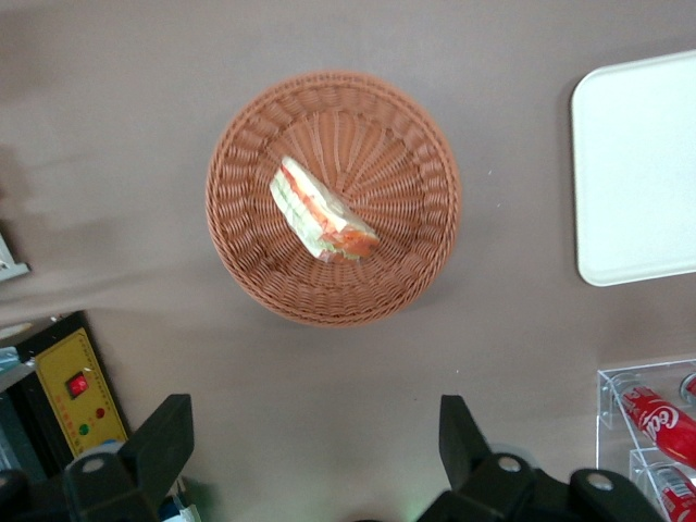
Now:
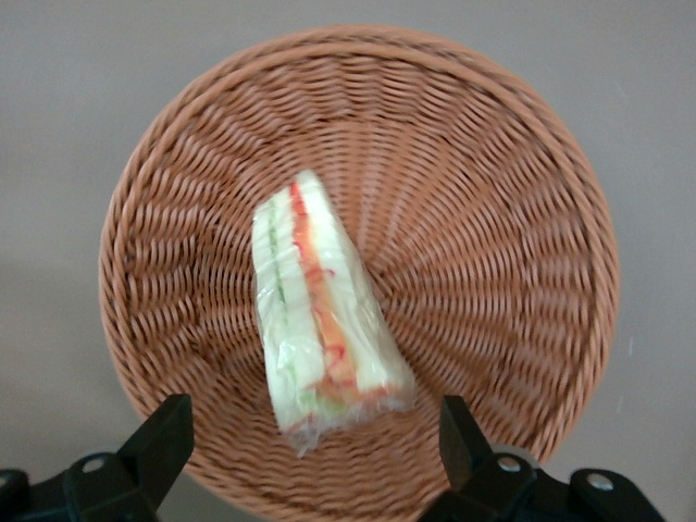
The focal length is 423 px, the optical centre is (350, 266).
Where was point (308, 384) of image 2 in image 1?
[319, 237]
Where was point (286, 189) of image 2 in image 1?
[280, 170]
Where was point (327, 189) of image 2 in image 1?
[299, 161]
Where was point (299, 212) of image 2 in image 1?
[290, 177]
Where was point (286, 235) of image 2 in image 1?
[288, 190]
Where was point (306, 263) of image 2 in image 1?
[301, 197]
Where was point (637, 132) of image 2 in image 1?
[439, 62]
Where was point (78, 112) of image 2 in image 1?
[165, 178]
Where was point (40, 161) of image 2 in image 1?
[157, 211]
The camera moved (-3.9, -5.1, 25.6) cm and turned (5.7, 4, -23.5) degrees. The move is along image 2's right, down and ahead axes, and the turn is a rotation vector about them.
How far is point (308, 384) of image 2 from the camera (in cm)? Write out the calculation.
Match in image 1: (319, 237)
Lens distortion: small
With the camera's turn undone = (319, 237) rotated by (-5.7, -4, 23.5) degrees = (296, 262)
Disparity in y = 262 - 384 = -122 px
Pixels from centre = 262 - 266 = -4 px
Depth = (focal length · move down - pixels from centre · move ahead) / disparity = (423 · (-5.1) - (-4) · 25.6) / (-122) = (-2157.3 - (-102.4)) / (-122) = -2054.9 / (-122) = 16.8 cm
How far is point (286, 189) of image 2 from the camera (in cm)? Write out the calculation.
Match in image 1: (280, 170)
Lens distortion: small
With the camera's turn undone = (280, 170) rotated by (-5.7, -4, 23.5) degrees = (287, 186)
Disparity in y = 186 - 189 = -3 px, too small to triangulate
Depth by eye ≈ 25.2 cm
